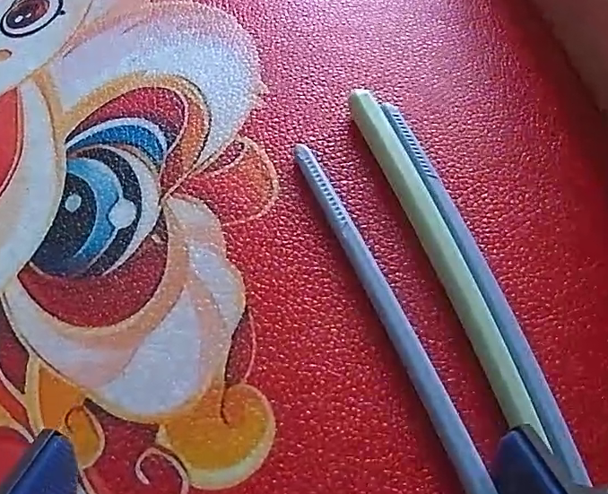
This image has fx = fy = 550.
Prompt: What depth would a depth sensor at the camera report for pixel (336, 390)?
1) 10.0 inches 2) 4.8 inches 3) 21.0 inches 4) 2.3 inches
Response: 2

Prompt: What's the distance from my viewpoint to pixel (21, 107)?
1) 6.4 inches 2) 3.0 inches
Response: 1

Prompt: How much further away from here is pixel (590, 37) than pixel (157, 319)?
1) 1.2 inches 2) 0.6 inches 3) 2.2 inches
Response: 1

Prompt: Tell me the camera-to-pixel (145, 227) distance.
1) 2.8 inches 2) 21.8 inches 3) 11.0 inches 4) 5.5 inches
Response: 4

